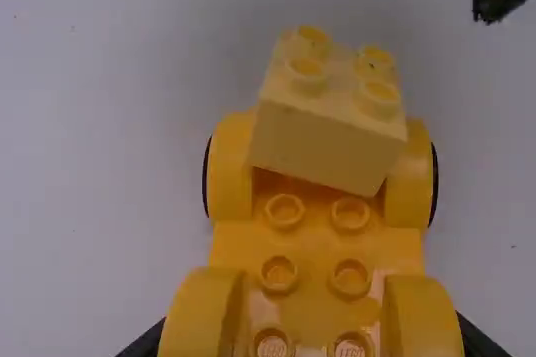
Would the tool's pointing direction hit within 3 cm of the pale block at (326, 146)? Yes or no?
no
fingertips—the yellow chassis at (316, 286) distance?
about 1.5 cm
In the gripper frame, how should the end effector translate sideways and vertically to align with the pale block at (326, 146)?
right by 0.3 cm and up by 4.4 cm
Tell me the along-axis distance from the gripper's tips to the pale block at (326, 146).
about 1.1 cm
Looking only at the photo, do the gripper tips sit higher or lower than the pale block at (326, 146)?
lower
